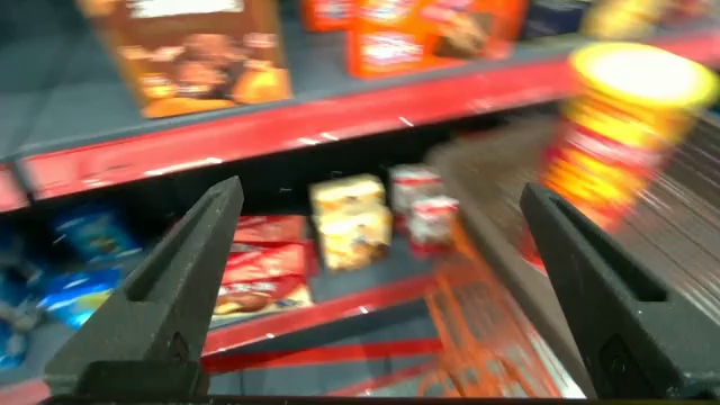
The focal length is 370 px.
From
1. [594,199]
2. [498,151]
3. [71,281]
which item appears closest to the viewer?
[594,199]

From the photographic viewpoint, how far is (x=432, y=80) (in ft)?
1.33

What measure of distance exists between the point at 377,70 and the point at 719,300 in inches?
16.66

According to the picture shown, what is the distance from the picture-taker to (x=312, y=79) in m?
0.40

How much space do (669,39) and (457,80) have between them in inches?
12.84

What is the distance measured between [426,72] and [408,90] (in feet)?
0.10

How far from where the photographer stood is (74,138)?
13.82 inches

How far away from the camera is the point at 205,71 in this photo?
34.7 centimetres

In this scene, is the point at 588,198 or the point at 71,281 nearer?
the point at 588,198

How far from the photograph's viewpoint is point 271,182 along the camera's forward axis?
0.69 m

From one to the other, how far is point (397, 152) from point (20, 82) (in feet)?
1.83

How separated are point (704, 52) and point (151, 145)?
0.74 meters

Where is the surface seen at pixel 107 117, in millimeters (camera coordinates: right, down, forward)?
(-259, -90, 375)

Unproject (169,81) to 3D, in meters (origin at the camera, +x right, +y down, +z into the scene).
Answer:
(-0.180, -0.117, 0.347)

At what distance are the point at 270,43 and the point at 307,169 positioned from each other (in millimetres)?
362

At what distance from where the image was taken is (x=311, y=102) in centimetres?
38.2

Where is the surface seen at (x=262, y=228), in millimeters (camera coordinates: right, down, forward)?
(-160, 41, 612)

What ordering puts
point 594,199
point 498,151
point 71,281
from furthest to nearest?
point 71,281
point 498,151
point 594,199

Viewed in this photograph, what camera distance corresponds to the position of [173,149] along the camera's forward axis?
1.220 ft

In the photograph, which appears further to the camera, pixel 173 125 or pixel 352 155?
pixel 352 155

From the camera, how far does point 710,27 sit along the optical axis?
0.50 metres

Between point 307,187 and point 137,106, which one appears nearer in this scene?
point 137,106

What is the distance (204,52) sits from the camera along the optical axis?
333 mm
